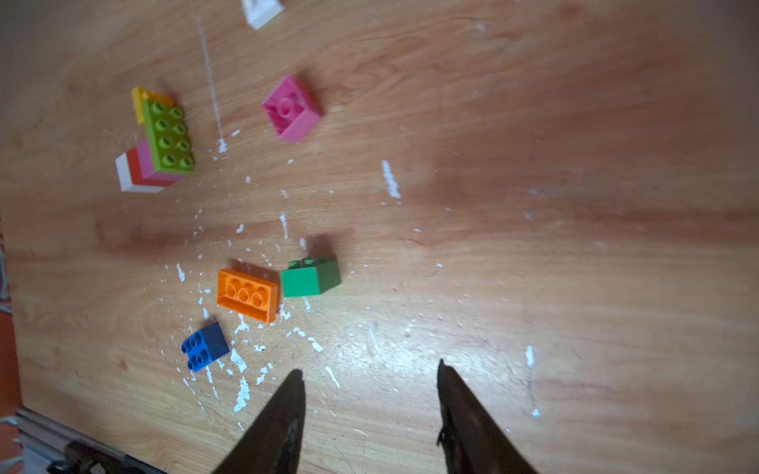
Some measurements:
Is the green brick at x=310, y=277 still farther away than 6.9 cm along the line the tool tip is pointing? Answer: Yes
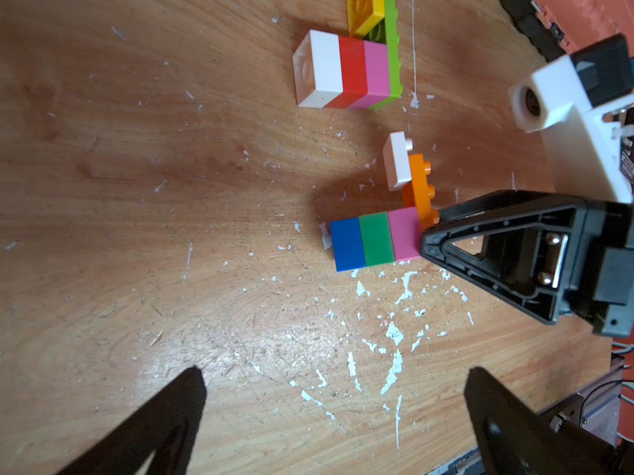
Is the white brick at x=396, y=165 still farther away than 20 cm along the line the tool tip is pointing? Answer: No
